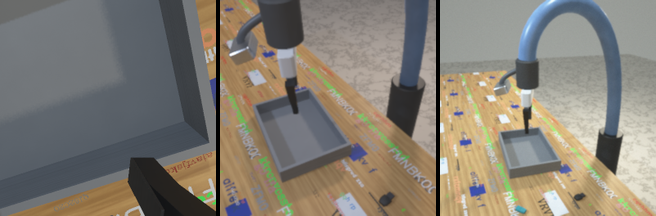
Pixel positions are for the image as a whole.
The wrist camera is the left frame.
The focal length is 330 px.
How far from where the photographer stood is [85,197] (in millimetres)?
259

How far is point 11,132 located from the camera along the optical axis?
22.0cm

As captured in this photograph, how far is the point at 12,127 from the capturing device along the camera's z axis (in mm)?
219

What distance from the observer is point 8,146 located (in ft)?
0.73

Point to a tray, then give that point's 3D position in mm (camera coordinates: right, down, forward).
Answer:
(15, 69), at (-58, -24, 203)

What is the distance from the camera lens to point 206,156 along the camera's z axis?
10.67 inches

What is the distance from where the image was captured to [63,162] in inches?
9.29

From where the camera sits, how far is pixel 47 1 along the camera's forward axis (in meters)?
0.19
